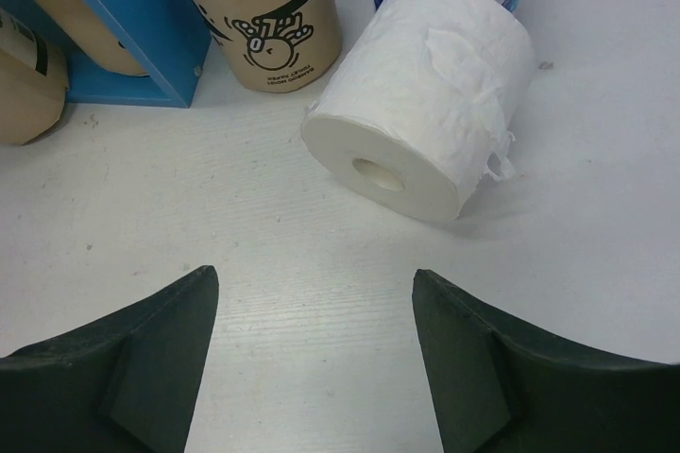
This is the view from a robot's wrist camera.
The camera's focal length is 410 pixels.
On a slide of this picture viewed from its printed side, which way from the plain white cylindrical paper-towel roll seen at [409, 117] is the printed tan roll seen at [93, 33], right or left?
Answer:
left
To stop the plain white cylindrical paper-towel roll seen at [409, 117] from being pushed sideways into the printed tan roll seen at [93, 33], which side of the plain white cylindrical paper-towel roll seen at [409, 117] should a stopper go on, left or right, as the camera sees it?
Answer:
left
Suppose you tipped the photo onto its side so its top edge faced right. Which of the plain white cylindrical paper-towel roll seen at [409, 117] or the printed tan roll seen at [93, 33] would sit nearer the right edge?
Answer:
the printed tan roll
